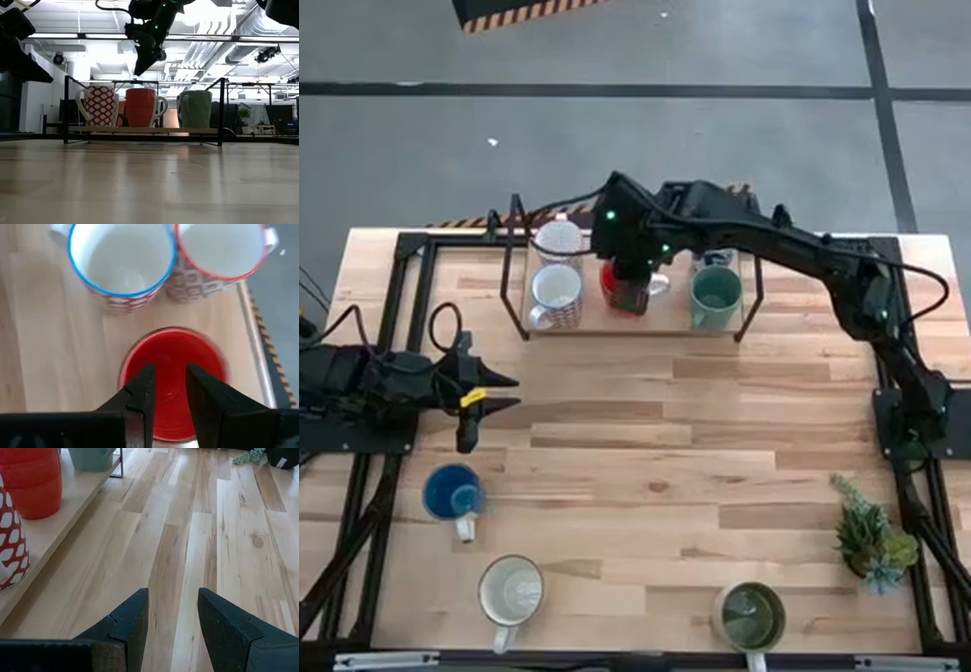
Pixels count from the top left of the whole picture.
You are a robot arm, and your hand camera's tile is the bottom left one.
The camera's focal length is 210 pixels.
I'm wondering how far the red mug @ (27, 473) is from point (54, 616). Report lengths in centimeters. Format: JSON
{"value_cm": 16.2}
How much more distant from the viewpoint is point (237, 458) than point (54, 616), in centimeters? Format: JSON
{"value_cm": 30.9}
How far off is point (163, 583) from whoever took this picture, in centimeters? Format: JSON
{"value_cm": 27.5}
